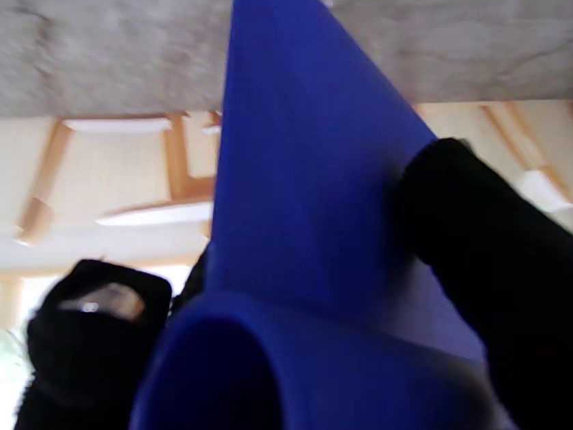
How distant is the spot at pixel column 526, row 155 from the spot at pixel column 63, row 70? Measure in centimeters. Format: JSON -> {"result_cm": 48.2}
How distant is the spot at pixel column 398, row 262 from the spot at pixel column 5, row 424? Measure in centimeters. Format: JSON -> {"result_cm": 38.3}
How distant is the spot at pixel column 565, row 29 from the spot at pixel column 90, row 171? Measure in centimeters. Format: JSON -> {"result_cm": 45.5}
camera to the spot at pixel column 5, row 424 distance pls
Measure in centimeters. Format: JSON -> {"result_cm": 29.8}
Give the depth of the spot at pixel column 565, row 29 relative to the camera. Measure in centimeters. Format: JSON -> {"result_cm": 32.8}
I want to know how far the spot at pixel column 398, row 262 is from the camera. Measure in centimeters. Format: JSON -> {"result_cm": 9.0}
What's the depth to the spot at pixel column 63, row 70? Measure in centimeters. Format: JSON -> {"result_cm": 30.0}
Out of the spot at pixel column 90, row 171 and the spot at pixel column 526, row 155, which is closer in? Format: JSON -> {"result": "spot at pixel column 90, row 171"}
